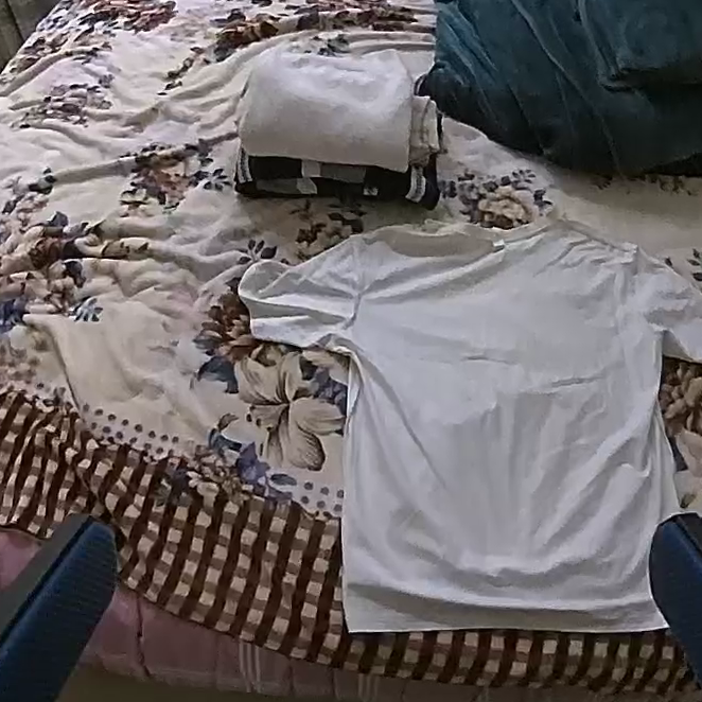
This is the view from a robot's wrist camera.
If I pad the canvas so the dark teal cloth seen at <512, 59> ends up centred, which side needs the extra padding, left or right? Answer in JSON. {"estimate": "right"}
Which half of the picture (right or left) would you mask so that the part of the dark teal cloth seen at <512, 59> stays visible? Answer in JSON. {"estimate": "left"}
